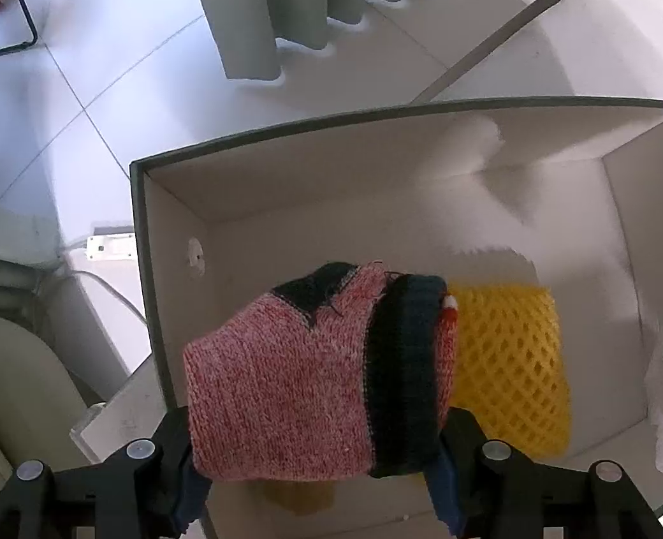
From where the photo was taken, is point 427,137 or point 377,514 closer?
point 427,137

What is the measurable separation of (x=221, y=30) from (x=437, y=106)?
0.650 m

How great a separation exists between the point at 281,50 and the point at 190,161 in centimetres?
81.3

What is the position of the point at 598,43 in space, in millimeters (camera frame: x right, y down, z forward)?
(229, -193, 237)

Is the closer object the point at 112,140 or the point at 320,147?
the point at 320,147

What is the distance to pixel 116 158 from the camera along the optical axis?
75.4cm

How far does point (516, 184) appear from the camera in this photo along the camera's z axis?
0.702ft

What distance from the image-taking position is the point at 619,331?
20.9 centimetres

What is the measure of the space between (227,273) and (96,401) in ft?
2.270

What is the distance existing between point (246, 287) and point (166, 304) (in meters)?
0.080

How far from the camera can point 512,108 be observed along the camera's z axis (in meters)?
0.127

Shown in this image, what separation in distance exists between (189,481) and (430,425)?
0.171 ft

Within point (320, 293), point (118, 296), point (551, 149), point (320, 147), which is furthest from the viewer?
point (118, 296)

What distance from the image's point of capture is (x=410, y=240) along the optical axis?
0.208 meters

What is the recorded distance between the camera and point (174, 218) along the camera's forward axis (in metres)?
0.145

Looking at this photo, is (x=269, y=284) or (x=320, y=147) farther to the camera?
(x=269, y=284)

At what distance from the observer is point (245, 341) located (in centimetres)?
8.0

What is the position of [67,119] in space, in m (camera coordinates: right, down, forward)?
(-0.651, -0.375, 0.765)

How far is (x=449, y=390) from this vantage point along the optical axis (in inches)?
3.17

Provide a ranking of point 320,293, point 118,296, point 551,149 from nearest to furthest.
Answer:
point 320,293 < point 551,149 < point 118,296

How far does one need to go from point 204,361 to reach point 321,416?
0.086 ft

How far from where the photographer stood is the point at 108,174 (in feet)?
2.458

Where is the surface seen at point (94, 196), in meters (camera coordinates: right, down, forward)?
(-0.522, -0.163, 0.743)
